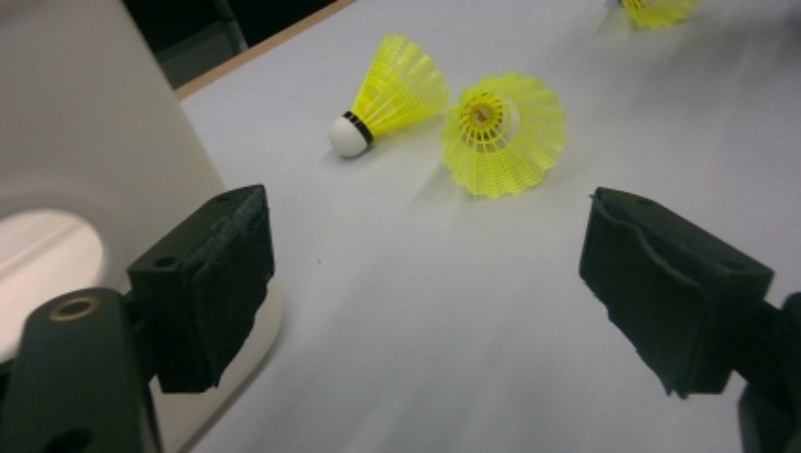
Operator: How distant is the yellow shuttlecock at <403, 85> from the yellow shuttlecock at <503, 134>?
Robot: ~8.4 cm
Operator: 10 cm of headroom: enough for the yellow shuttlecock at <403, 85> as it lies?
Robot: yep
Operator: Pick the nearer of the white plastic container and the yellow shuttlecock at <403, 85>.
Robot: The white plastic container is nearer.
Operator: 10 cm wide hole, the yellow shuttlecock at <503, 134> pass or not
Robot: yep
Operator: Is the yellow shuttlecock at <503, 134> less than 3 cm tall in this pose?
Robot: nope
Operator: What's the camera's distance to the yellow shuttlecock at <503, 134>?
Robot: It's about 22.6 cm away.
